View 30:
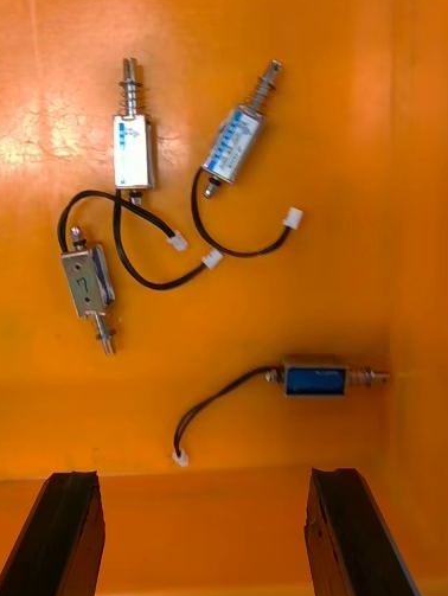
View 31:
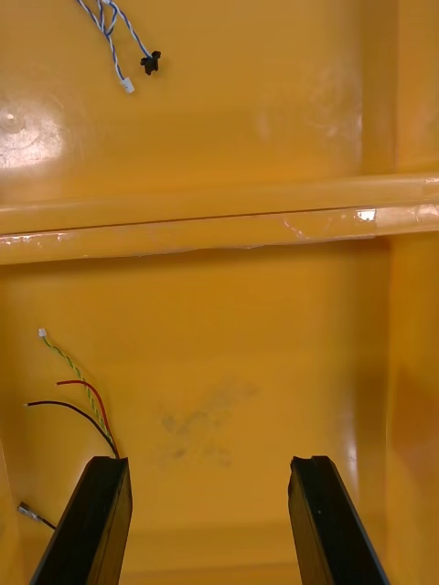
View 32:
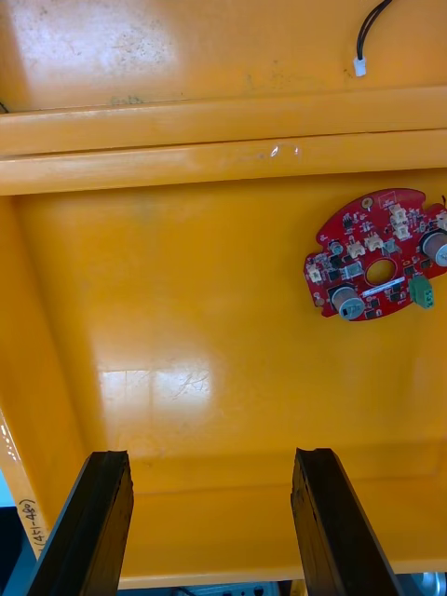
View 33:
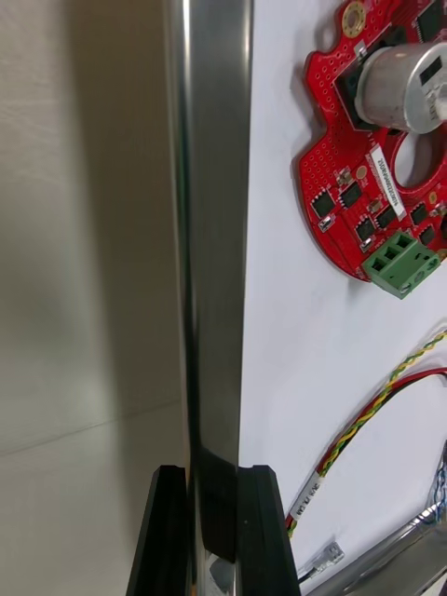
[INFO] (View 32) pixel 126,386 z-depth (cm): 27.5
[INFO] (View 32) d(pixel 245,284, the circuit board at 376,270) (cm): 8.5
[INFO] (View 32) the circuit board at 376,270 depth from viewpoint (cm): 23.5
